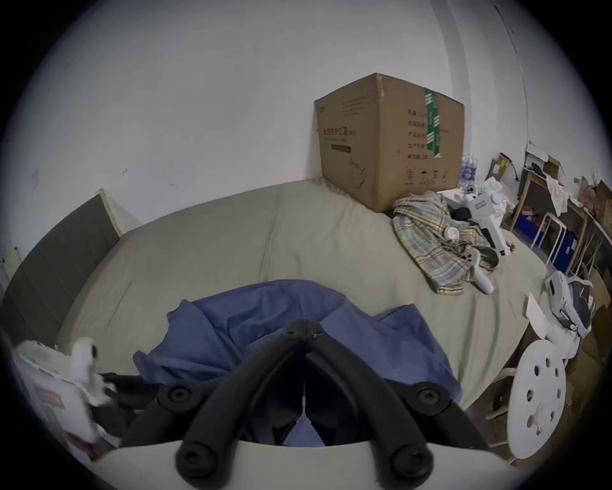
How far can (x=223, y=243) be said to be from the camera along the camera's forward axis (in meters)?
0.543

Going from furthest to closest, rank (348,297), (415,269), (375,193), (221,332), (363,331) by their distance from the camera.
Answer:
(375,193)
(415,269)
(348,297)
(221,332)
(363,331)

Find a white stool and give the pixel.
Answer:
[537, 397]

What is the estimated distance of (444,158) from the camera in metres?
0.561

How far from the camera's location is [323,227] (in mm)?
561

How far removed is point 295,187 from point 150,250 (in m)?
0.779

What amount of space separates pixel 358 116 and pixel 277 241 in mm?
539

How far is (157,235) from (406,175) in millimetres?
1104

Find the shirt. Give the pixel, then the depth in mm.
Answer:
(251,317), 289 mm

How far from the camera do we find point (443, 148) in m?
0.534

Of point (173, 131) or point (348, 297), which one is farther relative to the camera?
point (173, 131)

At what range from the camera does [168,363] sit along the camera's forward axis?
0.191 meters

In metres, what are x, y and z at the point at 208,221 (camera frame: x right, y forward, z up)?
(-0.427, 0.713, 0.105)

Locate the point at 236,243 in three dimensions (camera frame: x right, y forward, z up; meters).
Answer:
(-0.215, 0.533, 0.006)

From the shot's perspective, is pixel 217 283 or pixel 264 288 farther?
pixel 217 283

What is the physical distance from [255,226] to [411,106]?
2.305 feet

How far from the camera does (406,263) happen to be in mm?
390

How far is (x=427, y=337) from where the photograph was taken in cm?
21.8

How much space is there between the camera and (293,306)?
0.999ft
